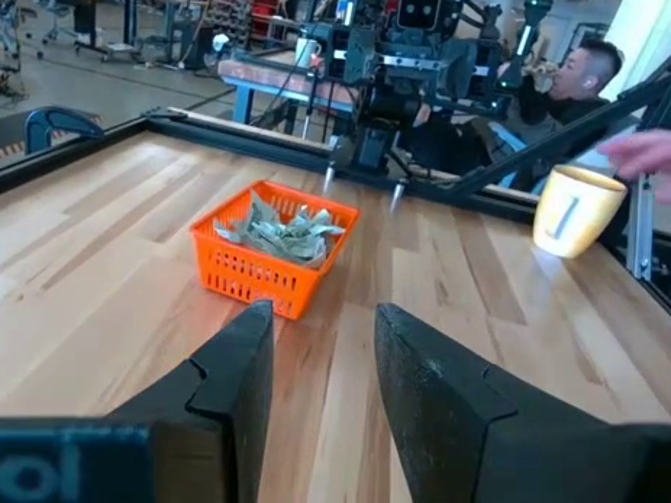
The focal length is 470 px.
Input: Grasp planning: width of the orange basket?
Output: 0.114m.
